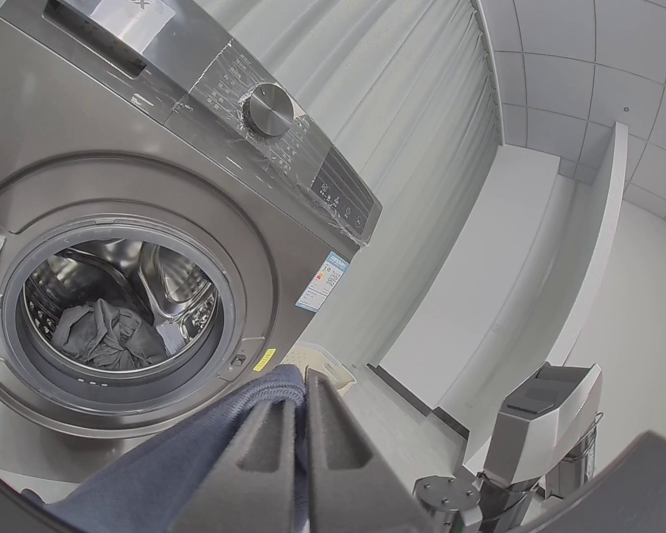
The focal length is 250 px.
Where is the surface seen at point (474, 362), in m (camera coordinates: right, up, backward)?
(1.358, -0.919, -2.227)

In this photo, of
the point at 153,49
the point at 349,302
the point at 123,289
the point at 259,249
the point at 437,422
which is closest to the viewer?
the point at 153,49

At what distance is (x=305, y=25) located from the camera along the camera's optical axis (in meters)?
0.656

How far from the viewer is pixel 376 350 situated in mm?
2368

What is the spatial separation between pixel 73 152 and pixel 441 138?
185.8 cm

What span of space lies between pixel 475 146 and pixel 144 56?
2527 millimetres

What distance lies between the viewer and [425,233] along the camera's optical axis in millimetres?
1924

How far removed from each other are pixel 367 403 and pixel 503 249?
74.39 inches

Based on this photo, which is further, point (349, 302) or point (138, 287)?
point (349, 302)

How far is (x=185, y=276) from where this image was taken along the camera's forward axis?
590 mm

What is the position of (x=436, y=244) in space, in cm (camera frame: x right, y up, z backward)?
(92.0, 18.1, -218.4)

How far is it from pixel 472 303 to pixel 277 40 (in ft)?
8.230

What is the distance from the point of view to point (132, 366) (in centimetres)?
37.1

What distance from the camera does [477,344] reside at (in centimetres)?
219.1

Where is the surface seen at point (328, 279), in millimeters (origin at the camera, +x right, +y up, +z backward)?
(-8, -23, -452)

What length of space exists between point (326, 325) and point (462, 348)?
1479mm

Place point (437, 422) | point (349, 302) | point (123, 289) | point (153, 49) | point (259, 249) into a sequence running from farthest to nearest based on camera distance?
point (437, 422)
point (349, 302)
point (123, 289)
point (259, 249)
point (153, 49)

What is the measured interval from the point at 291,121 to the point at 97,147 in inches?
8.06

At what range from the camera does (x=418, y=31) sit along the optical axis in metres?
0.994

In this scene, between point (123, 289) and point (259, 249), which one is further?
point (123, 289)

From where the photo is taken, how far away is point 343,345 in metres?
1.872

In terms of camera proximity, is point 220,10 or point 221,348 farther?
point 220,10

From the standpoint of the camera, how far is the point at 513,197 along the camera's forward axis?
91.68 inches
